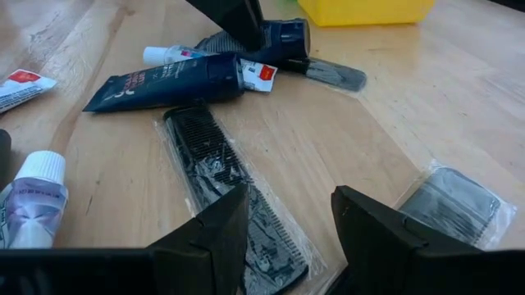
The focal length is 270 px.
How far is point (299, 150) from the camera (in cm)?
15.3
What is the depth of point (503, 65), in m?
0.234
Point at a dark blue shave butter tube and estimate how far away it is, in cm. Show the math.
Position in the image: (199, 81)
Opposite edges: (91, 99), (241, 74)
Span in the image = √((241 − 91)² + (99 − 74)²) = 152 px
Actual span ≈ 10.1 cm
Depth = focal length × actual span ÷ span in the image = 270 × 10.1 ÷ 152 = 17.9 cm
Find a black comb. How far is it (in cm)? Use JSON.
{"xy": [276, 265], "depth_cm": 10.4}
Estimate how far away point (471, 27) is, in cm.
30.2
